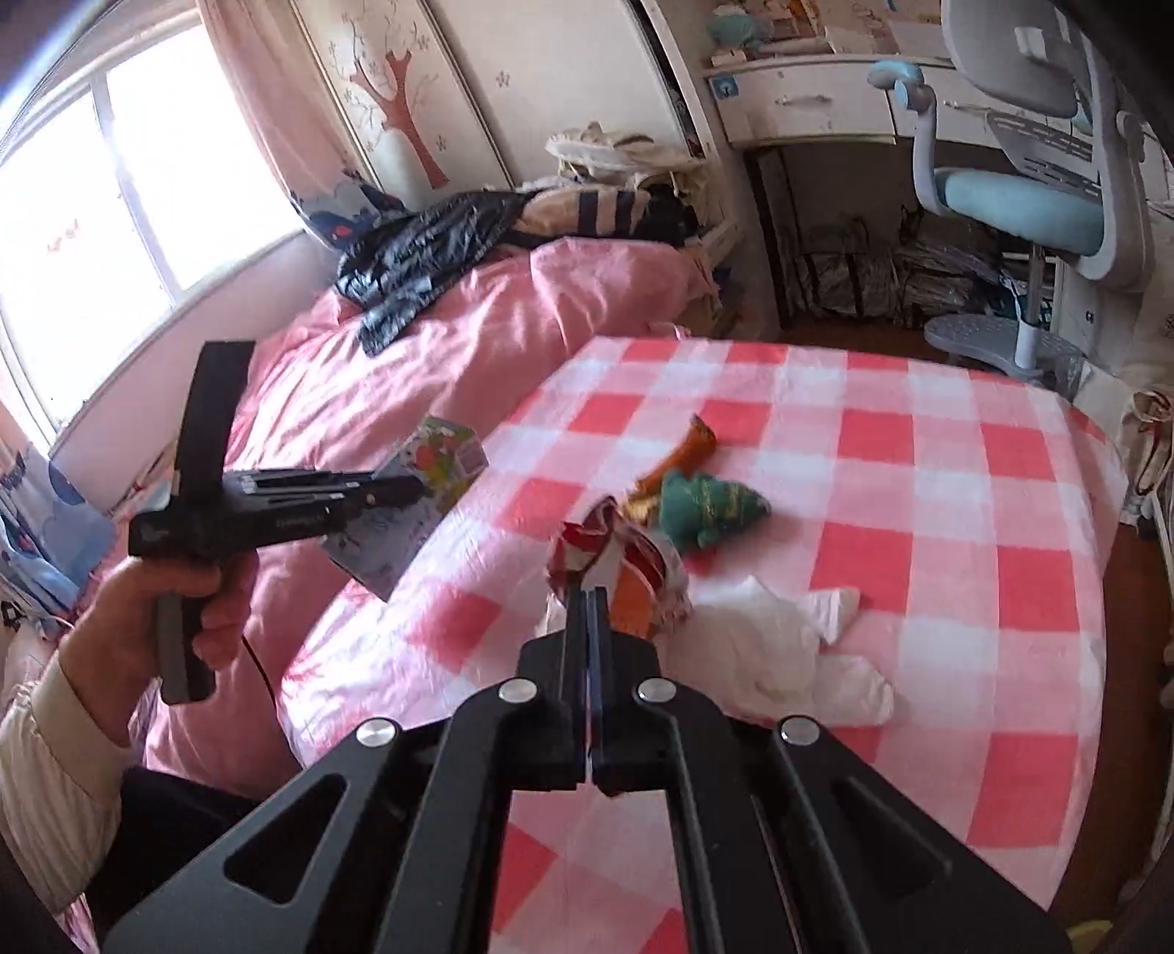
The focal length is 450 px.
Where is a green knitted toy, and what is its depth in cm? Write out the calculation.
Position in the image: (703, 508)
Endpoints: (659, 509), (760, 518)
Apparent span = √((760 − 659)² + (518 − 509)²) = 101 px
Physical span ≈ 5.9 cm
Depth = focal length × physical span ÷ apparent span = 450 × 5.9 ÷ 101 = 26.3 cm
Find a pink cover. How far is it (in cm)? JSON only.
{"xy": [320, 405], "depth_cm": 53.6}
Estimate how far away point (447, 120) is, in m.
1.000
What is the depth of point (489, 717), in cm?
6.9
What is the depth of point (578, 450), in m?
0.369
